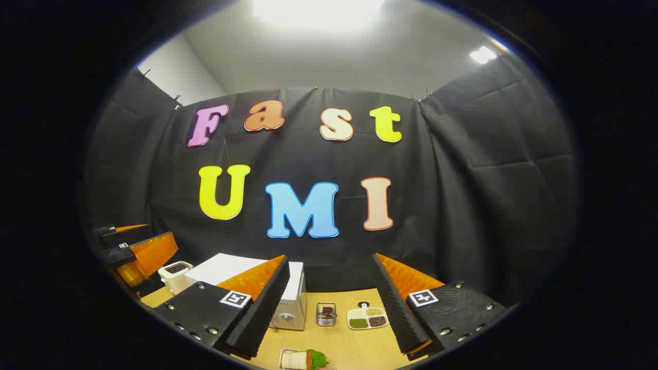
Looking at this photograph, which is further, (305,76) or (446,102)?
(305,76)

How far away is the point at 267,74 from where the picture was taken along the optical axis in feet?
4.876

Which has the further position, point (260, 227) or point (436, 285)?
point (260, 227)

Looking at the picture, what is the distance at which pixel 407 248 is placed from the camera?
766 millimetres

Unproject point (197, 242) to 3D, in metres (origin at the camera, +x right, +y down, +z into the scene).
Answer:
(-0.714, 0.332, 0.621)

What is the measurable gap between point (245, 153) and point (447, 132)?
3.570ft

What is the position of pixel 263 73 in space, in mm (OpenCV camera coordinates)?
(-834, -1649, 1447)

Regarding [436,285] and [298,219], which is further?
[298,219]

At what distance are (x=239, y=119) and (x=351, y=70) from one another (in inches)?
61.50

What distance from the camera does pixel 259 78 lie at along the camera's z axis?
1.524m

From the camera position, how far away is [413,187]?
2.690ft

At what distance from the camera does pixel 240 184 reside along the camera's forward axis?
70.1 cm

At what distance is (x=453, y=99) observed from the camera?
2.029ft

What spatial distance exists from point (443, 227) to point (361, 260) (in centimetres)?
48.2

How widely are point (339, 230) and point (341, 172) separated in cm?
31.8

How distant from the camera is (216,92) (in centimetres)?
144.2

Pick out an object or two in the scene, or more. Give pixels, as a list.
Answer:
- food (300, 358)
- light wooden table (349, 339)
- white toaster (175, 273)
- small glass jar (326, 314)
- white divided dish (367, 317)

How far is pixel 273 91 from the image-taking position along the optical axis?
2.571 ft
